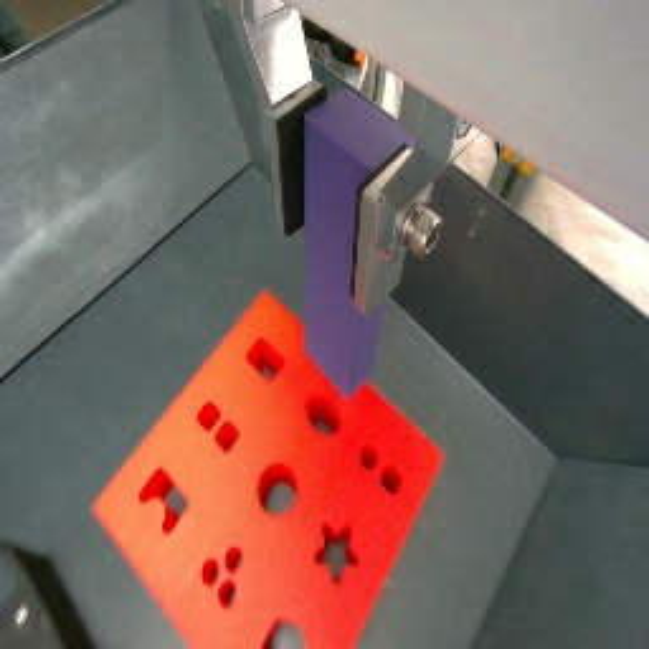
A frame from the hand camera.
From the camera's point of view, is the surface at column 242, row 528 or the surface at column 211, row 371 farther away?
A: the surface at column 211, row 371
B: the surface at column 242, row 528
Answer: A: the surface at column 211, row 371
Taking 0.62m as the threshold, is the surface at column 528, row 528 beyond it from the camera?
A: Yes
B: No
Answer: B: No
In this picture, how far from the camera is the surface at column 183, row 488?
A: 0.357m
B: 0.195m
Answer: A: 0.357m
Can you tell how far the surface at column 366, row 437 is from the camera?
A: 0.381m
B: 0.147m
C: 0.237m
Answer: A: 0.381m
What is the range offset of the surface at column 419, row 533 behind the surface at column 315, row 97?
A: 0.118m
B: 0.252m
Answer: B: 0.252m
